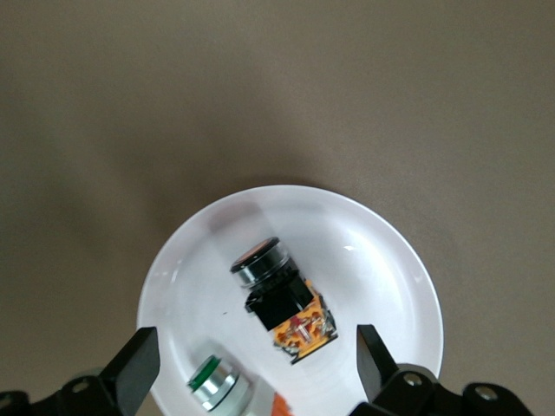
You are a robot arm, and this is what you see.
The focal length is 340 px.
Gripper-to-switch at (282, 303) alignment offset, please. In mm, please. Use a full sentence.
To aim the arm at the switch at (282, 303), jog it 13 millimeters right and 4 millimeters up.

Does the TCP fall short of the switch at (282, 303) after 10 millimeters along its heading?
yes

